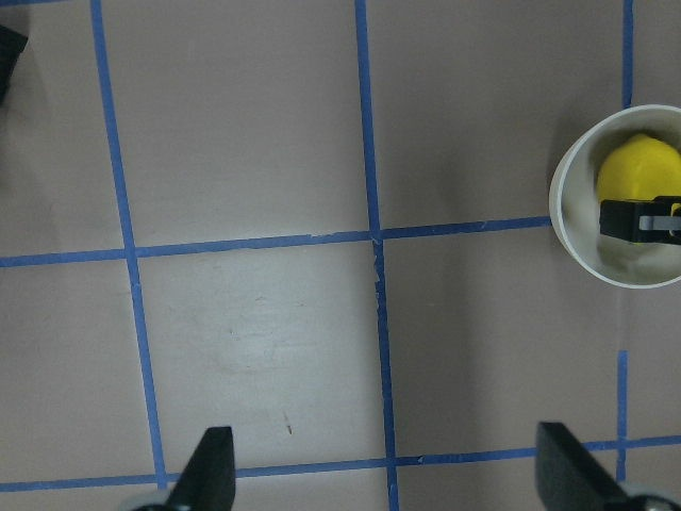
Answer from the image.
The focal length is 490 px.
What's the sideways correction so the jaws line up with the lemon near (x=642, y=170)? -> Looks like 9.4 in to the right.
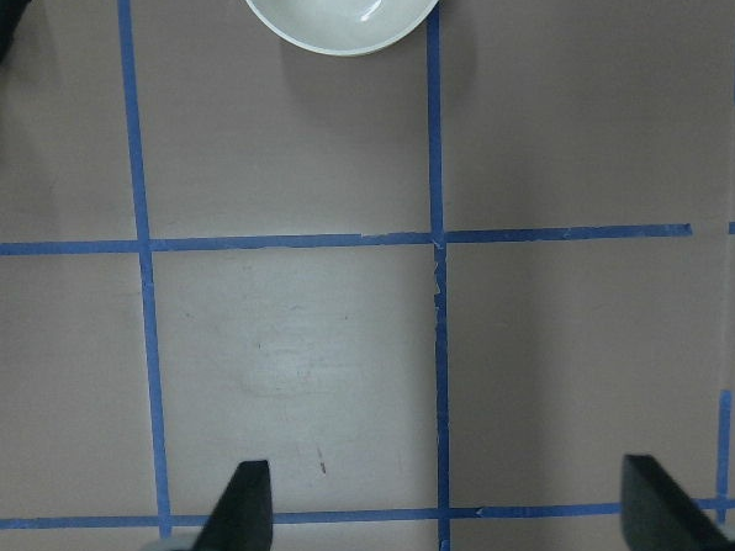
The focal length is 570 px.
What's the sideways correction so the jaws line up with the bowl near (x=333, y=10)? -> Looks like 2.6 in to the left.
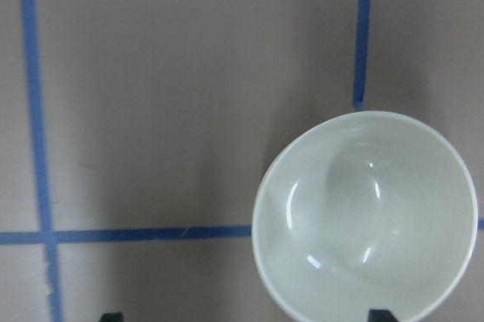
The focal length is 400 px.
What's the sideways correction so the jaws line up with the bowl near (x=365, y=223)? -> Looks like 4.4 in to the right.
